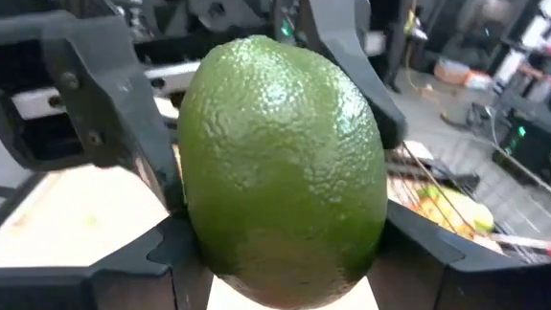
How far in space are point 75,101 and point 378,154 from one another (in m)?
0.106

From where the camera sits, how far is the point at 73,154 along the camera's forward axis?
0.132 metres

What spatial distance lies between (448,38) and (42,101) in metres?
5.443

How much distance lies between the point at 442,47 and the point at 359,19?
5.356 metres

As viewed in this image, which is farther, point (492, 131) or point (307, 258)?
point (492, 131)

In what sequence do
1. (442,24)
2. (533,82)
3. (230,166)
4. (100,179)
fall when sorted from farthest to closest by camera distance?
(442,24) → (533,82) → (100,179) → (230,166)

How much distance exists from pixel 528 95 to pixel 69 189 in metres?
4.193

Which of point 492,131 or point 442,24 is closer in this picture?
point 492,131

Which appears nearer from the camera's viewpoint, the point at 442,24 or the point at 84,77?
the point at 84,77

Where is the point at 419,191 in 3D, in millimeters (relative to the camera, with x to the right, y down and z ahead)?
(272, 70, 600)

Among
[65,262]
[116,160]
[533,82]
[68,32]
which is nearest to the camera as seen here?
[68,32]

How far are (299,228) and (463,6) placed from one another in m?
5.435

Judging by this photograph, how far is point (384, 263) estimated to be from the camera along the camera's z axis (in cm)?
8.3

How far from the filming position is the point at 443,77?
478.4 cm

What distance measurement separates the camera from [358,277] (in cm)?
7.6

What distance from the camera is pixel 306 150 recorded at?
64 mm

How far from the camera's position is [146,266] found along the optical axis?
56 mm

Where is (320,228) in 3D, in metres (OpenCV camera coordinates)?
(0.009, 0.015, 0.065)

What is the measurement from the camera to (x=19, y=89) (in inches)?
4.55

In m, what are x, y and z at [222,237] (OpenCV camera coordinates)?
(-0.012, 0.018, 0.068)

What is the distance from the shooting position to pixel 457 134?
3218 mm

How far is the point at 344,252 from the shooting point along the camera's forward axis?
0.224 feet

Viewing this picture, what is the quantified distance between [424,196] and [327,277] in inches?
21.83
